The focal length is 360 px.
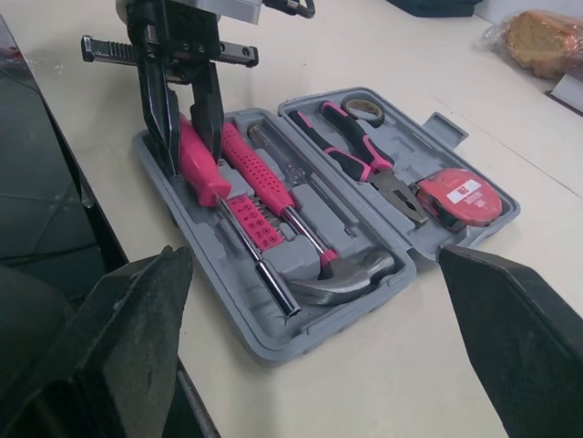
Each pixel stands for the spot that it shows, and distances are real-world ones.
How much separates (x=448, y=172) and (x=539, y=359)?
264mm

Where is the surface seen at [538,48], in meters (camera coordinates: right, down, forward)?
(0.381, -0.266, 0.554)

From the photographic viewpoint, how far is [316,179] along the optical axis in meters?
0.28

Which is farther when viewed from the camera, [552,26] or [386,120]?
[552,26]

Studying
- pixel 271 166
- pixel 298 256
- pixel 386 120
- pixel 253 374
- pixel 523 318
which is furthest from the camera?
pixel 386 120

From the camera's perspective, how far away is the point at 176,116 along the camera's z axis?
229 mm

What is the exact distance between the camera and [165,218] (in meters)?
0.24

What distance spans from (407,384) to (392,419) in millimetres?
22

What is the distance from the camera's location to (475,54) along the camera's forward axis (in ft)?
1.95

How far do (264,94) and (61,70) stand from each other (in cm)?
19.2

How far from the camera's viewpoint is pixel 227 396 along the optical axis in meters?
0.18

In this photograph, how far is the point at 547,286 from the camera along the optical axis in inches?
2.63

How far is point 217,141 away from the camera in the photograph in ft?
0.82

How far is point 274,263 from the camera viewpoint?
0.22 metres

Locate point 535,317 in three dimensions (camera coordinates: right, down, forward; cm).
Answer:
(4.2, 1.7, 6.2)

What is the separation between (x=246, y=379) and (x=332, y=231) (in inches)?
4.29

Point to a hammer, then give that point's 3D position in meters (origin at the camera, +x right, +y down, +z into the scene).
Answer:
[341, 271], at (0.029, 0.031, 0.221)

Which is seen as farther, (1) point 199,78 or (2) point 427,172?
(2) point 427,172
